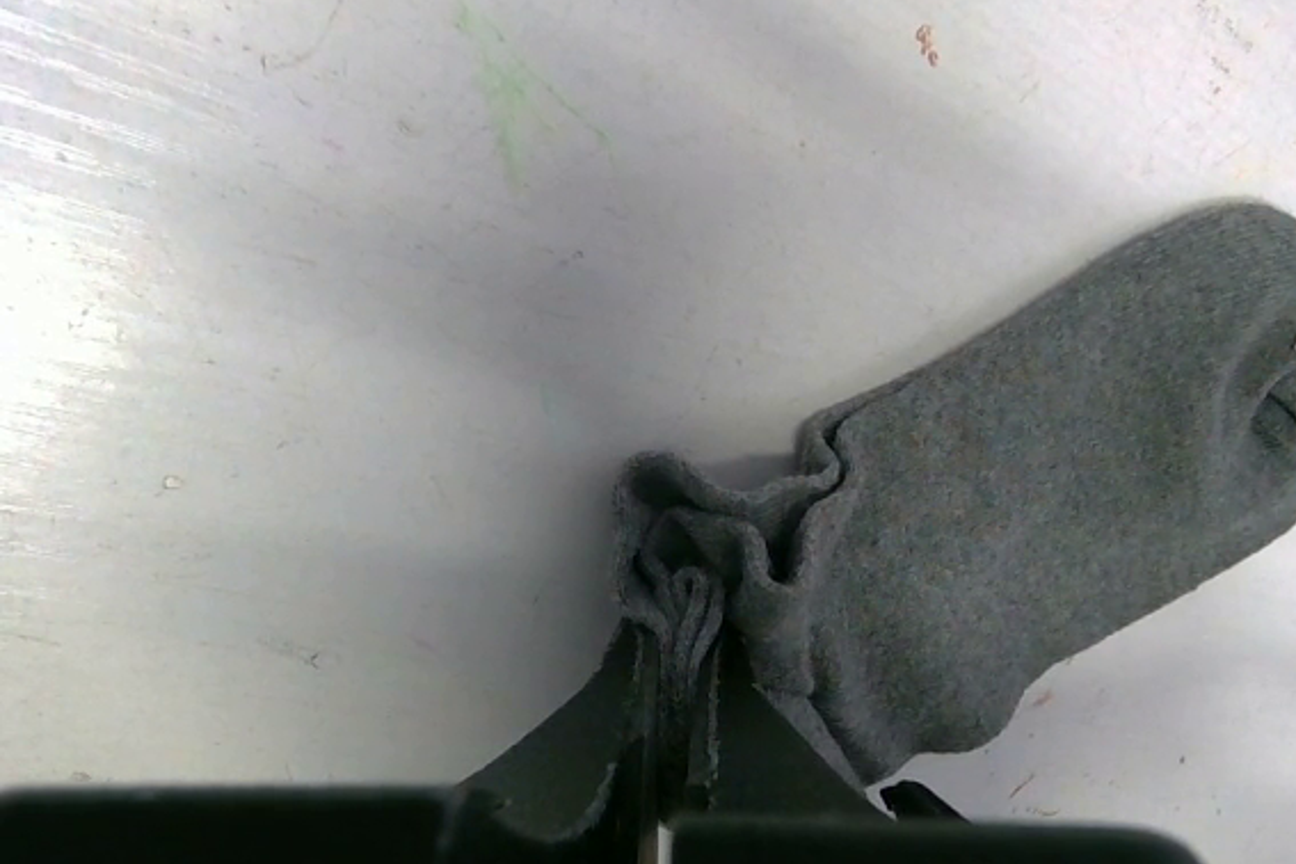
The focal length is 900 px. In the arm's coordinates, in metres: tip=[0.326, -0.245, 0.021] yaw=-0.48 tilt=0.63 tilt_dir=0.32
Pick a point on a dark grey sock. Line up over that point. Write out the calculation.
Dark grey sock: at (1013, 501)
Spot straight below the gripper: (667, 607)
Error right in the image ≈ 0.071 m
Error up in the image ≈ 0.010 m
Image right, in the arm's axes = (cos(yaw), sin(yaw)) = (cos(-0.48), sin(-0.48)) = (0.887, -0.462)
Image up, in the arm's axes = (-sin(yaw), cos(yaw)) = (0.462, 0.887)
Move = error right × image right + error up × image up = 0.071 × (0.887, -0.462) + 0.010 × (0.462, 0.887) = (0.068, -0.024) m
Goal = tip + move = (0.326, -0.245) + (0.068, -0.024) = (0.394, -0.269) m
Length of the move = √(0.068² + (-0.024)²) = 0.072 m
Lined up to begin with (within 0.02 m)? 0.072 ≥ 0.02, so no
